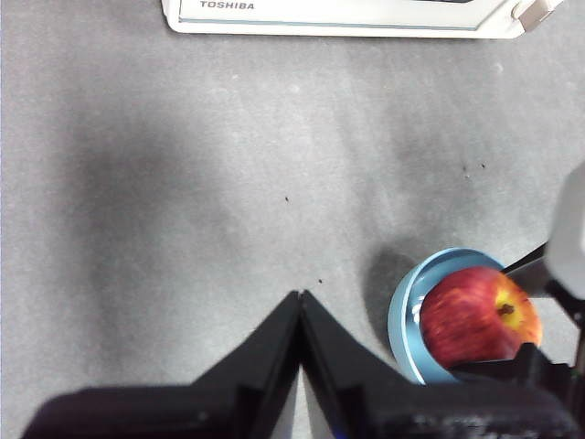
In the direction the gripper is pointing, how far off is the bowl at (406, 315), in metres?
0.175m

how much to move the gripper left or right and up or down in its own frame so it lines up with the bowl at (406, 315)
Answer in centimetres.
Right by 8.3cm, down by 11.5cm

